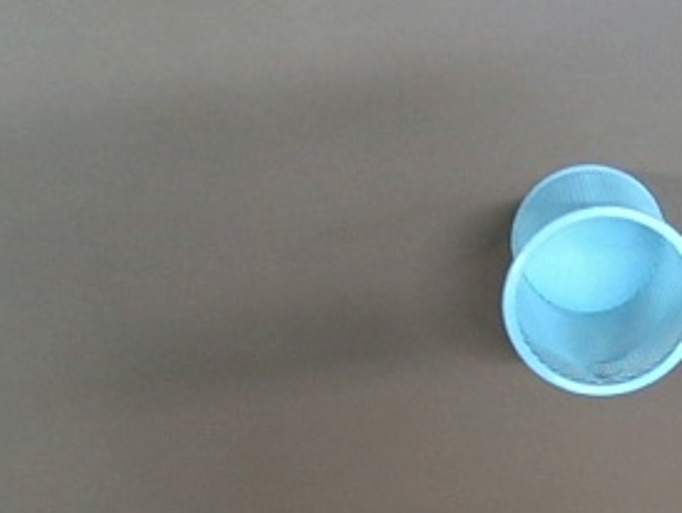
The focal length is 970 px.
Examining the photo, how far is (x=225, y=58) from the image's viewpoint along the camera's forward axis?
0.52 m

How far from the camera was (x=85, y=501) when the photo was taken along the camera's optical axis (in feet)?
1.99

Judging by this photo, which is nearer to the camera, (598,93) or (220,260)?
(598,93)

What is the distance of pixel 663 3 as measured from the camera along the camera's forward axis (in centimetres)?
47.0

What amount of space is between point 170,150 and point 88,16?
0.239 ft

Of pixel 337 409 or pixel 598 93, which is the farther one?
pixel 337 409

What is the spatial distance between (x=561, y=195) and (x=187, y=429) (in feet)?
0.86

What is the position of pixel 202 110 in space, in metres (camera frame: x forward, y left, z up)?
(0.527, 0.068, 0.072)

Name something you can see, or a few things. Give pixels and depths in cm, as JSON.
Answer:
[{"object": "blue cup", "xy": [603, 285], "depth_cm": 50.6}]

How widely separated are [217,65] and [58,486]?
0.27m

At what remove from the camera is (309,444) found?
572mm

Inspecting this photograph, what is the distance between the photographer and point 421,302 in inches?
21.07

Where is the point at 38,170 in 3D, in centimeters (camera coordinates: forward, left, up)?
(55.1, 15.5, 4.2)

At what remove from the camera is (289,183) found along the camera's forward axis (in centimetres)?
52.9

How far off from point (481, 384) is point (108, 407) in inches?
8.57

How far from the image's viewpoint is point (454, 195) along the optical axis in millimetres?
515

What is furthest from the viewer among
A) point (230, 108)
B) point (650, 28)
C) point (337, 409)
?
point (337, 409)

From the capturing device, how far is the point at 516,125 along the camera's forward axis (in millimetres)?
500
